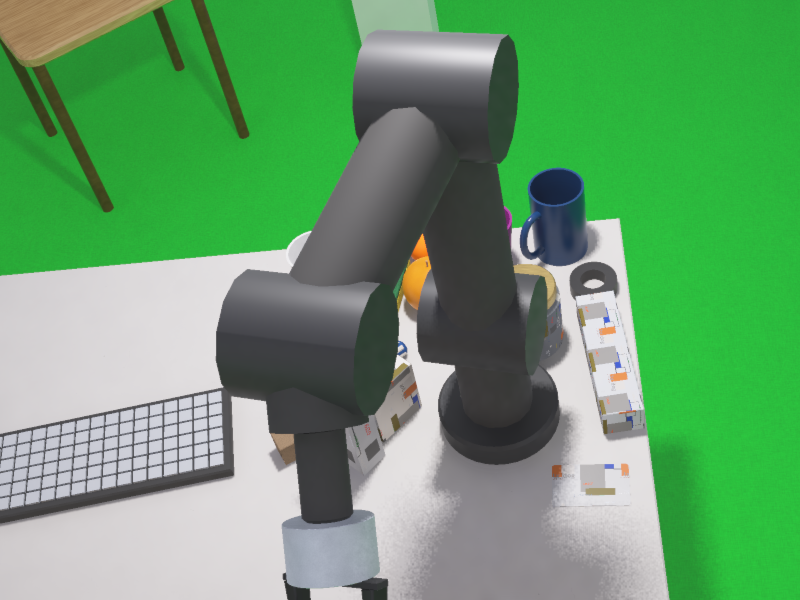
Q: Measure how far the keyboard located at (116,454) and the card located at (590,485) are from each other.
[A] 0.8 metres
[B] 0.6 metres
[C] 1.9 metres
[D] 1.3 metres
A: B
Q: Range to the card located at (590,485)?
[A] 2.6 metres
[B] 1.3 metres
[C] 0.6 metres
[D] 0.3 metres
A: B
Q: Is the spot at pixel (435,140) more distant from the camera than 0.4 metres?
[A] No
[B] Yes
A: B
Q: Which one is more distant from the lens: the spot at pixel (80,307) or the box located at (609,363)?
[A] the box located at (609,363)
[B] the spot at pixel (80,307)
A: B
